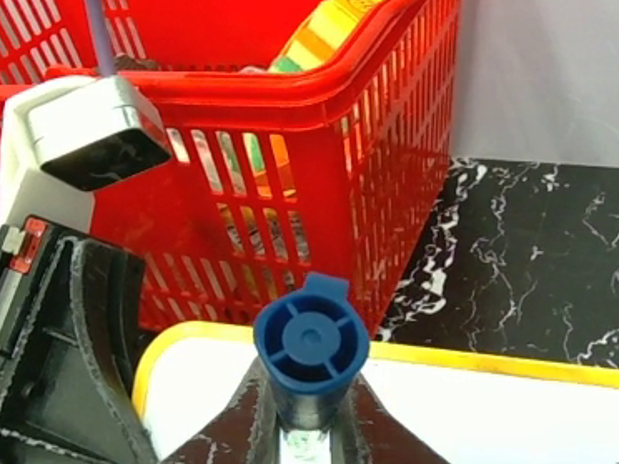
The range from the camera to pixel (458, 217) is 57.7 centimeters.
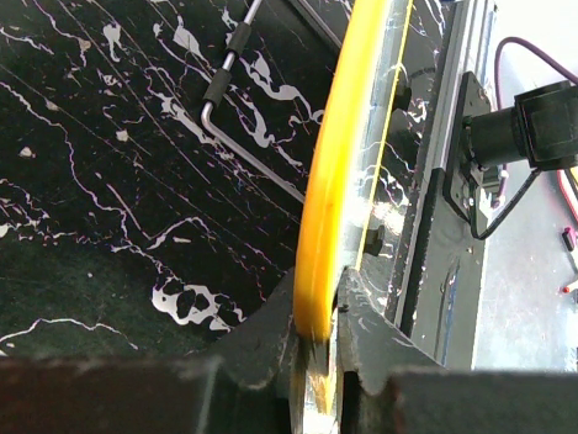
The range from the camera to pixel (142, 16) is 28.3 centimeters.
